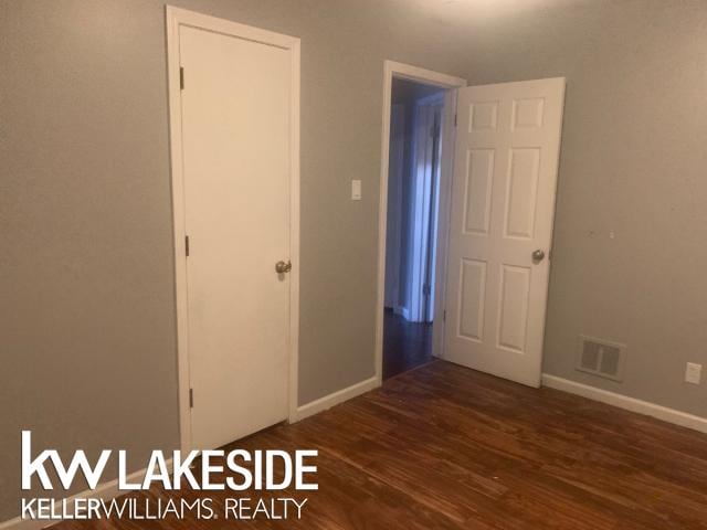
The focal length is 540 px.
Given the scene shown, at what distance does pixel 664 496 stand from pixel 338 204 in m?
2.09

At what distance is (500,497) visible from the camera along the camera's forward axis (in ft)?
7.68

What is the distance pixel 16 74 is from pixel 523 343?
121 inches

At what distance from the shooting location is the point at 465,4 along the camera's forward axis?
329cm

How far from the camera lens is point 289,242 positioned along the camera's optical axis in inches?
109

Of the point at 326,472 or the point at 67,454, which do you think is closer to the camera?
the point at 67,454

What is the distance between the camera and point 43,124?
1.87 meters

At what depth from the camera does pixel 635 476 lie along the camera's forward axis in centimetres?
253

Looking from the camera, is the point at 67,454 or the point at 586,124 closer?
the point at 67,454

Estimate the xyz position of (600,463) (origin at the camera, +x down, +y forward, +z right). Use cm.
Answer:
(97, 264, 121)

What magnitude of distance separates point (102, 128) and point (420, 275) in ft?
11.1

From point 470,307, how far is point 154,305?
2240 mm

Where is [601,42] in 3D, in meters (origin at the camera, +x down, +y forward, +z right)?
(-1.28, 3.09, 1.42)

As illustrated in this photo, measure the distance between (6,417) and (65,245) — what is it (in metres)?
0.65

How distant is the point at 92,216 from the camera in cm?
203

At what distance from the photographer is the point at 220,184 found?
7.93ft

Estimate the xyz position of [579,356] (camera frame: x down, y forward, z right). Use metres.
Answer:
(0.58, 3.41, 1.43)

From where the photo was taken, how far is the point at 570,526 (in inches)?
85.3

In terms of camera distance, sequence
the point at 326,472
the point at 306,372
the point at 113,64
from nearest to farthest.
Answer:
1. the point at 113,64
2. the point at 326,472
3. the point at 306,372

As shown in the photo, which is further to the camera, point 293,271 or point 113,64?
point 293,271

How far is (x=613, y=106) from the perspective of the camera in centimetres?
309

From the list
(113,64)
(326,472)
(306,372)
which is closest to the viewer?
(113,64)

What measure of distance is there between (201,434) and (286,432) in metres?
0.50
